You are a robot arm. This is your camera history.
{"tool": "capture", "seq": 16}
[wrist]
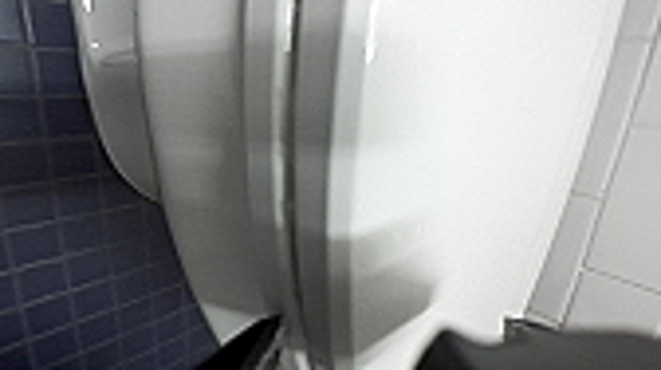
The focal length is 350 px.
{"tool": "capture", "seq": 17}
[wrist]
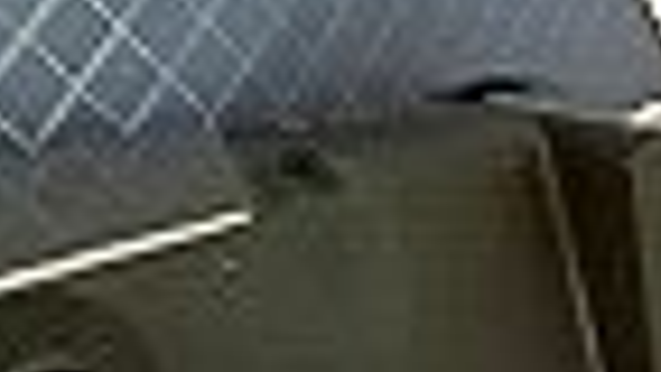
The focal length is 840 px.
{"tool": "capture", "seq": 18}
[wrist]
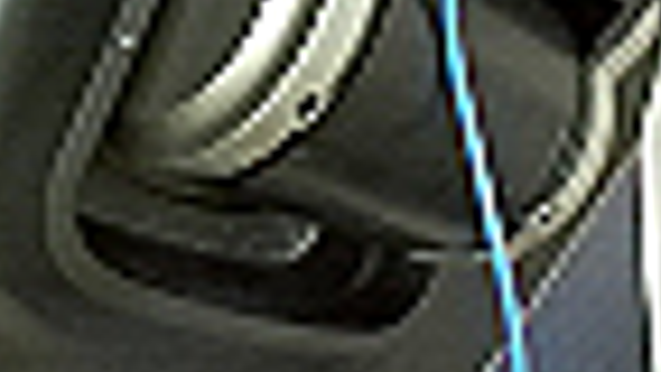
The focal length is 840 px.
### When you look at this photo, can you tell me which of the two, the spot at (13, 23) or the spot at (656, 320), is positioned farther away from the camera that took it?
spot at (656, 320)

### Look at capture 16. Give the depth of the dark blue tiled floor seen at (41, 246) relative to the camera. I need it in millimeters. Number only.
438

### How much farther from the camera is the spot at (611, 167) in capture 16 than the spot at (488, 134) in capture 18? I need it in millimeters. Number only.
202

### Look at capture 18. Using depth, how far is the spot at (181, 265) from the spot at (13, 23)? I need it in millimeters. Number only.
126

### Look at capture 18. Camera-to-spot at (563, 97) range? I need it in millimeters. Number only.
307

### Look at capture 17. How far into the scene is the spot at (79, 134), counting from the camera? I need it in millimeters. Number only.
547

